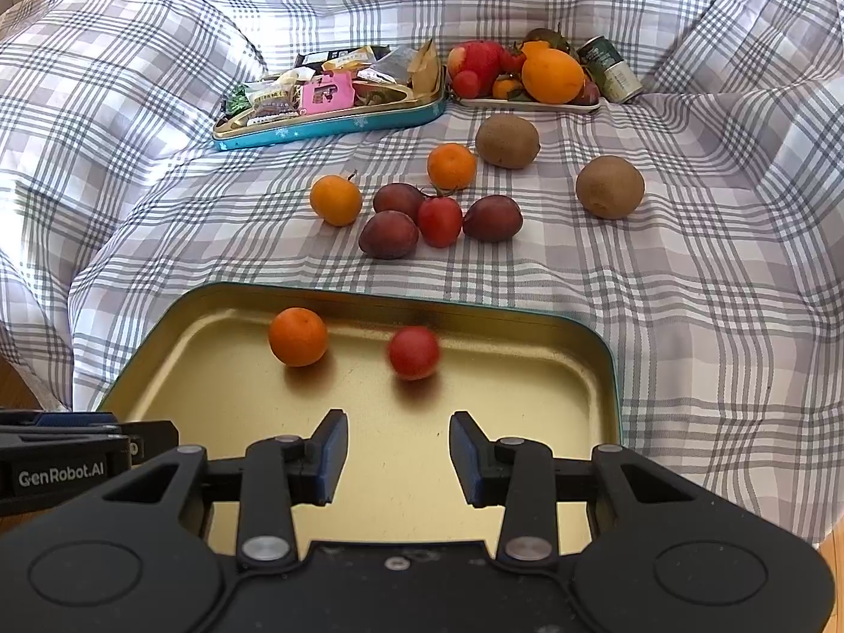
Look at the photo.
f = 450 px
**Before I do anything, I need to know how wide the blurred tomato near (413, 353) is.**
about 0.032 m

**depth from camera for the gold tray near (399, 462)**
about 0.246 m

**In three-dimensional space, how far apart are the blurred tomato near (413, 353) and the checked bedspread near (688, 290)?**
about 0.202 m

